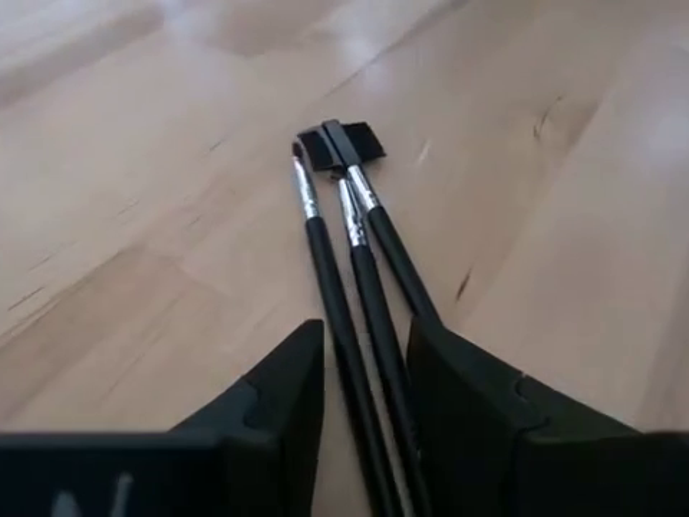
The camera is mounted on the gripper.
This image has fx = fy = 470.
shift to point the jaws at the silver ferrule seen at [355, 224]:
left: 0.003m / up: 0.020m
